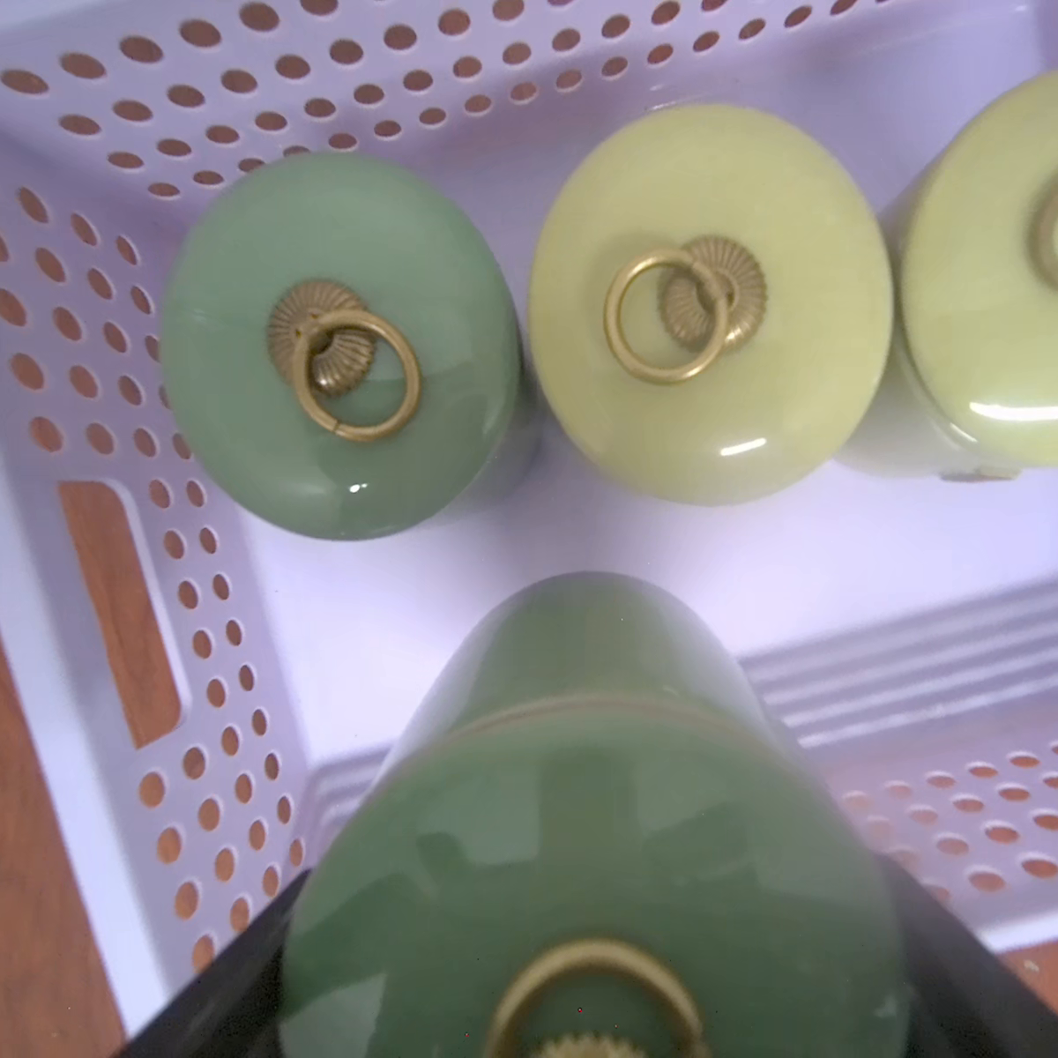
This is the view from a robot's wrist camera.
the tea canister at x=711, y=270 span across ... 3.2 in
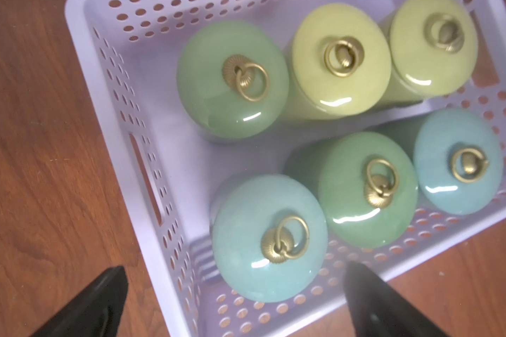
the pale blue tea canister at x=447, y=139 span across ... 2.7 in
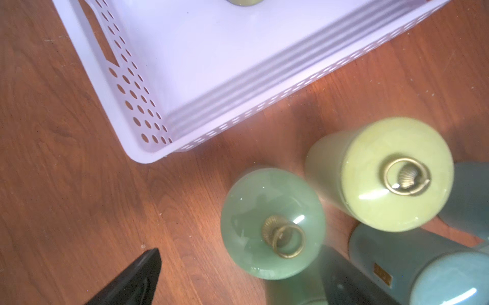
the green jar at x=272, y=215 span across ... 3.1 in
